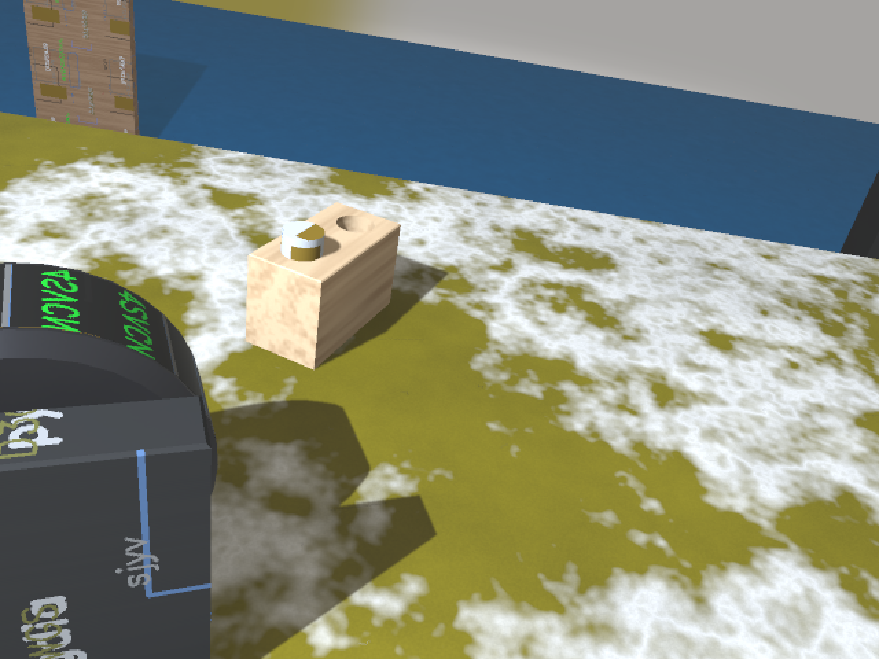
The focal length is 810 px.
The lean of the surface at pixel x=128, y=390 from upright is 0 deg.
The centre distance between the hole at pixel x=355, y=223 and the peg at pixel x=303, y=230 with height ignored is 3.4 cm.
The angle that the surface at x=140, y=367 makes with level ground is 56 deg.
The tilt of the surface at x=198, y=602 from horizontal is 90 deg.
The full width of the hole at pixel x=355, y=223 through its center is 1.6 cm.
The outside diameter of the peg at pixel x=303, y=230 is 1.6 cm.
